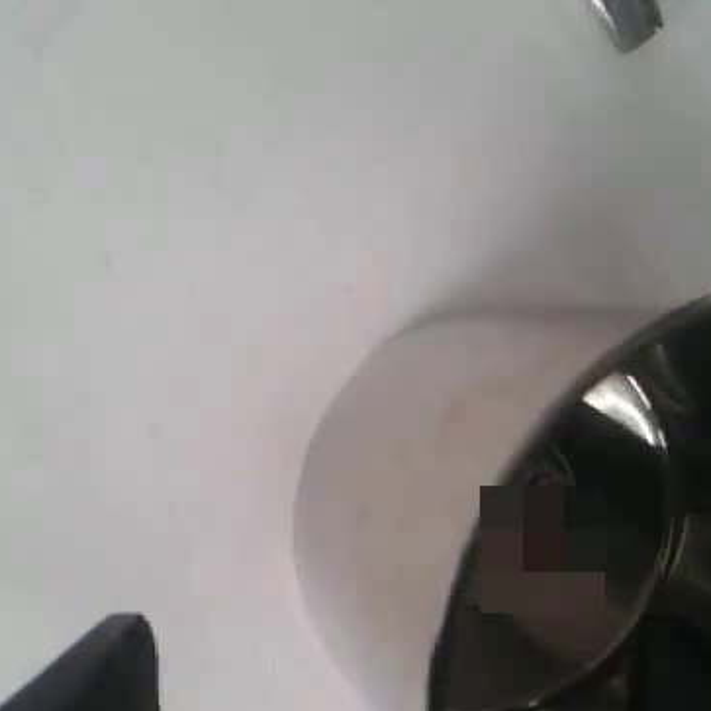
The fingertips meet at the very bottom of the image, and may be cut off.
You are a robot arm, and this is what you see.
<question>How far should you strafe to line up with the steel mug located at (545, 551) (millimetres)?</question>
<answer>28 millimetres right</answer>
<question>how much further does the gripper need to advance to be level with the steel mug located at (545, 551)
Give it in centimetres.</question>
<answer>6.0 centimetres</answer>
